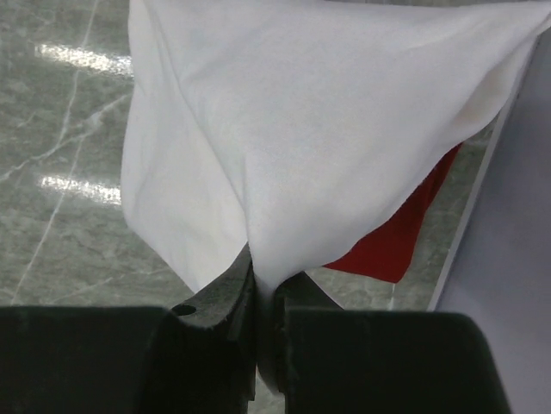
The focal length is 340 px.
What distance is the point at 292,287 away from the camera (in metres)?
0.09

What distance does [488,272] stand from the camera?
311 millimetres

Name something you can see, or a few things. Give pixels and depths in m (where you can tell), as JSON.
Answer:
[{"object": "red t-shirt", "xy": [400, 233], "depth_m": 0.301}, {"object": "white t-shirt", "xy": [328, 128]}]

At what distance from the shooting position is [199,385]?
1.94 inches

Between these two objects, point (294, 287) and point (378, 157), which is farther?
point (378, 157)

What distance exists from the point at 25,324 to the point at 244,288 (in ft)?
0.20

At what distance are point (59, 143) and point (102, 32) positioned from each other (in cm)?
11.5

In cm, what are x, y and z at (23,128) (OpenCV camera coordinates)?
(-25.4, -7.6, 32.9)

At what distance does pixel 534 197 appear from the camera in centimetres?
27.7

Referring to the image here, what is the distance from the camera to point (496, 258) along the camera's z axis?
1.002 ft

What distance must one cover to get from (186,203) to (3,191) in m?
0.26

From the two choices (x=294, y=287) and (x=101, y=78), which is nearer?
(x=294, y=287)

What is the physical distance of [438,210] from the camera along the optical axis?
0.33 meters

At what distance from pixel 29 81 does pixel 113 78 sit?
0.08 metres

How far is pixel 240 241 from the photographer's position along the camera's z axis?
7.09 inches

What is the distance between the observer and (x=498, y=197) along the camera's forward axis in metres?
0.32

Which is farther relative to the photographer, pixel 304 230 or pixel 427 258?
pixel 427 258

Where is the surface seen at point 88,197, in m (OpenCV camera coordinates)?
(-0.199, -0.008, 0.345)
